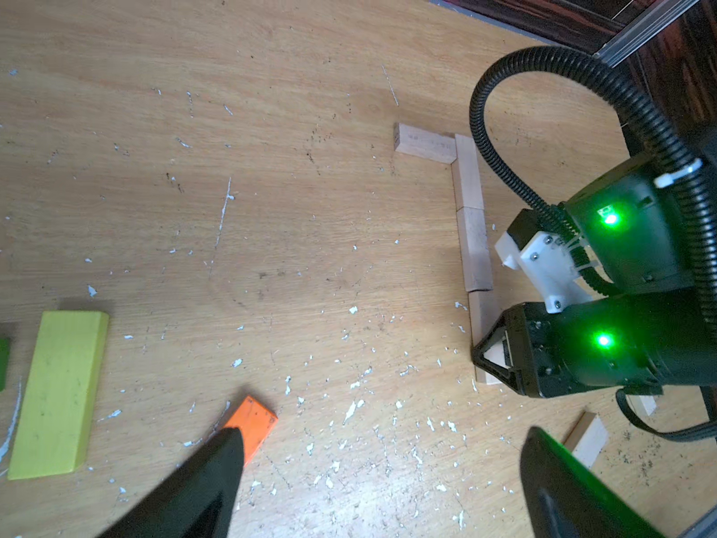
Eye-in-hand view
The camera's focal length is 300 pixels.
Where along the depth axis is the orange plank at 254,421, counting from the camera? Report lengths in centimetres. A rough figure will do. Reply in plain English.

The depth is 22cm.

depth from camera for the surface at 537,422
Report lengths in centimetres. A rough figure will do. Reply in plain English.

Roughly 32cm from the viewpoint.

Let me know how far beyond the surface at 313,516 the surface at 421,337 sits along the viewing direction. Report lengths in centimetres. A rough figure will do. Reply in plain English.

I'd say 7cm.

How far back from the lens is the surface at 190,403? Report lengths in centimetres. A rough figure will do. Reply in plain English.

Close to 22cm.

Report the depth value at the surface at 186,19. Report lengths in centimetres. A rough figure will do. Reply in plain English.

Estimated at 29cm.

